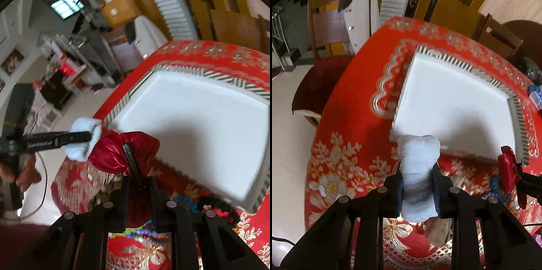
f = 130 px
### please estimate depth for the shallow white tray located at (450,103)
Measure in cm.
That's 24.4 cm.

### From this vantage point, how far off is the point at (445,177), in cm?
Around 9.4 cm.

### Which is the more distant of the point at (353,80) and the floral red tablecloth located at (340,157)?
The point at (353,80).

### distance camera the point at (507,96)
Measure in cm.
I'd say 29.5 cm.

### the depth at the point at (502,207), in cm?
It's roughly 5.1 cm from the lens.

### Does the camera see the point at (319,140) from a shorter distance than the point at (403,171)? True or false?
false

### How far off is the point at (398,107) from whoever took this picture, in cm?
Looks like 18.3 cm.

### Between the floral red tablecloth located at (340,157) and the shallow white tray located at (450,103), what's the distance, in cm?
About 22.5 cm.

